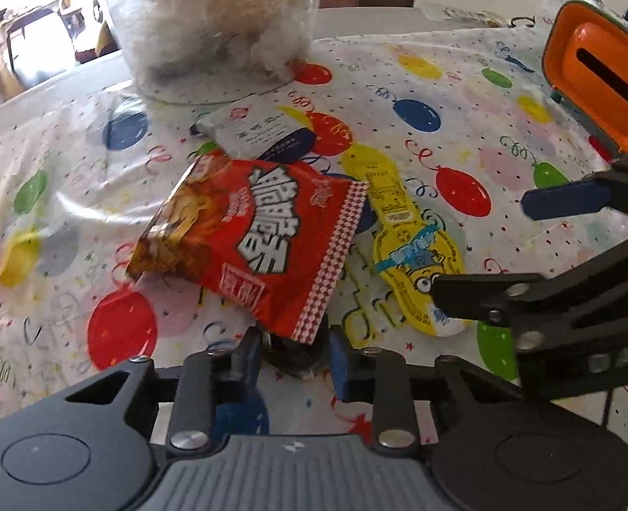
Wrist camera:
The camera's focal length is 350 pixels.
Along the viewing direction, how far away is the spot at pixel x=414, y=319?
6.7 inches
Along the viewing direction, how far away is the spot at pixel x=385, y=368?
3.7 inches
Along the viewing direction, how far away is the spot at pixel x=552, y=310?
3.3 inches
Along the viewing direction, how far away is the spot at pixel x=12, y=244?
7.4 inches
